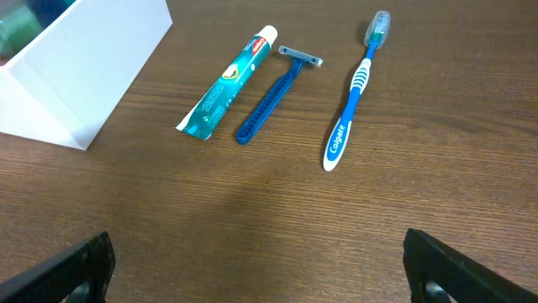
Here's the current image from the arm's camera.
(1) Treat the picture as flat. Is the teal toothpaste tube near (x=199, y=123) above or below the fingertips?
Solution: above
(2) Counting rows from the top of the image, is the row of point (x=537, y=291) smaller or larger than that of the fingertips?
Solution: larger
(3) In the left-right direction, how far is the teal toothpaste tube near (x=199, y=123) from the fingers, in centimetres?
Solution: 4.6 centimetres to the left
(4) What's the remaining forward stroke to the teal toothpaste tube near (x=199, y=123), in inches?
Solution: 6.3 inches
